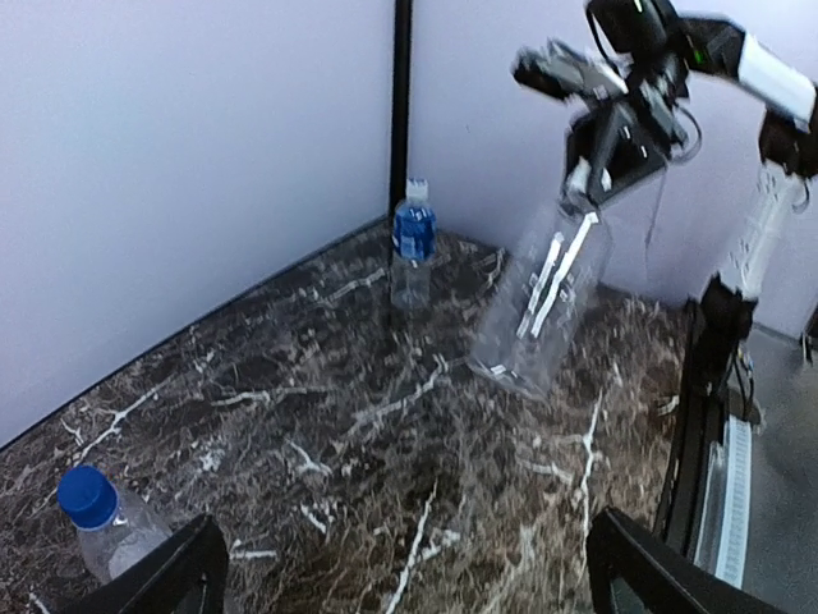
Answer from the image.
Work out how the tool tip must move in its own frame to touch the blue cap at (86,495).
Left: 0.155 m, down: 0.064 m and forward: 0.049 m.
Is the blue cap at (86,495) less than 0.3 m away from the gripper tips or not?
Yes.
